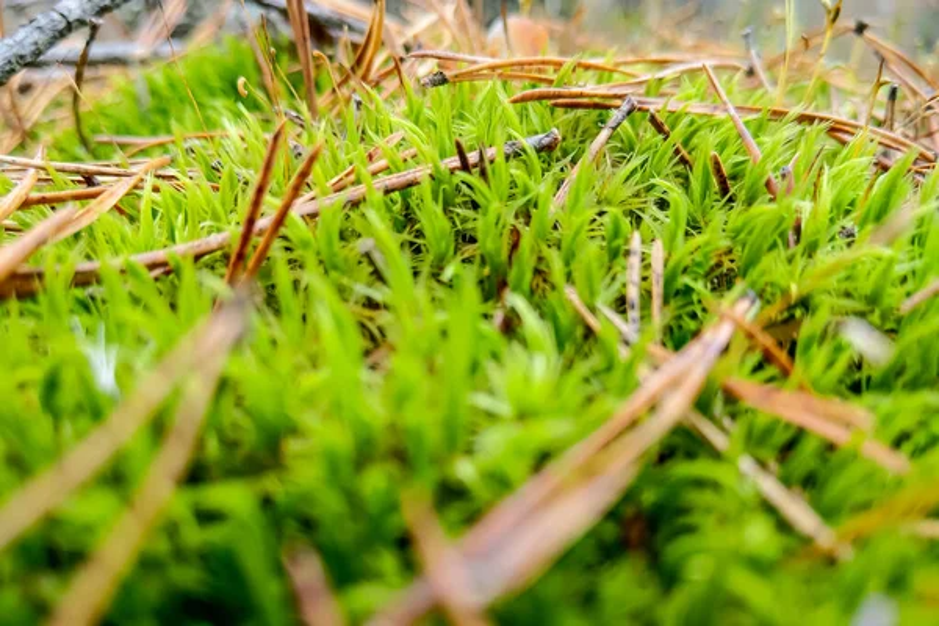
Depth-wise, the thin branch at (595,147) or the dry grass blade at (816,420): which comes first?
dry grass blade
distance the brown pine needle at (719,110) and the small stick at (773,490)
(Unit: millimeters) Just the number.
57
What distance separates the brown pine needle at (719,110) from the camera? (Unit: millimeters) Just the number.
108
How far away does the small stick at (773,490) sit from the point where this was shot? (Unit: millimeters) Just the number.
66
